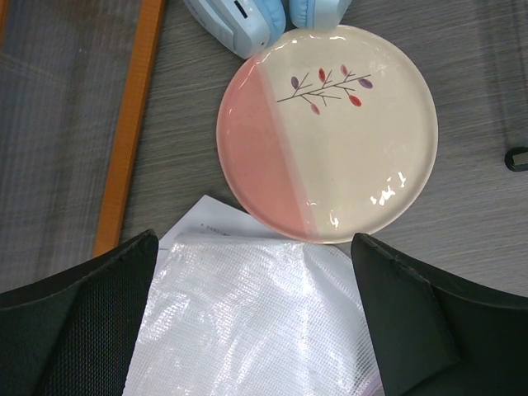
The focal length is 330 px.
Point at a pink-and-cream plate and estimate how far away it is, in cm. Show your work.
Position in the image: (327, 127)
Opposite edges: (217, 144), (437, 127)
Apparent size = √((437 - 217)² + (144 - 127)²) = 221 px
Real size ≈ 21.3 cm
Depth = focal length · real size / apparent size = 330 · 21.3 / 221 = 31.8 cm
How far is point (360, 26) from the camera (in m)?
0.322
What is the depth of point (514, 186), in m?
0.306
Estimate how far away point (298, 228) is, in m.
0.319
